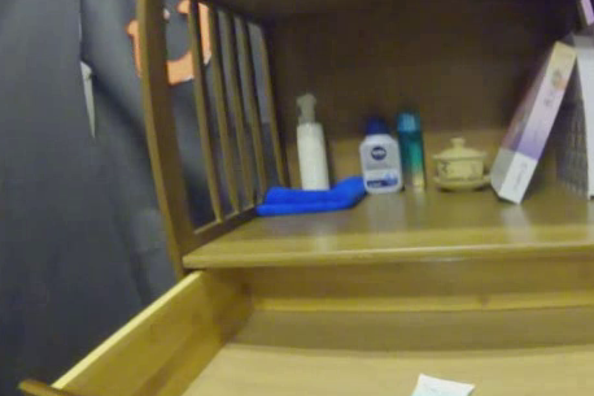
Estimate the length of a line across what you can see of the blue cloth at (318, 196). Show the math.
True size: about 14.7 cm
Edges: (260, 204), (363, 191)
Apparent size = sqrt((363 - 260)^2 + (204 - 191)^2) = 104 px
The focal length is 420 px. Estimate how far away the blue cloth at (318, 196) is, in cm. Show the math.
Depth = focal length * true size / apparent size = 420 * 14.7 / 104 = 59.4 cm
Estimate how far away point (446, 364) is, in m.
0.366
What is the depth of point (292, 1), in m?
0.501
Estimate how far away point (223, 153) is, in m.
0.511
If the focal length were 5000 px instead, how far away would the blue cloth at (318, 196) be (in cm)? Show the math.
Depth = focal length * true size / apparent size = 5000 * 14.7 / 104 = 706.7 cm
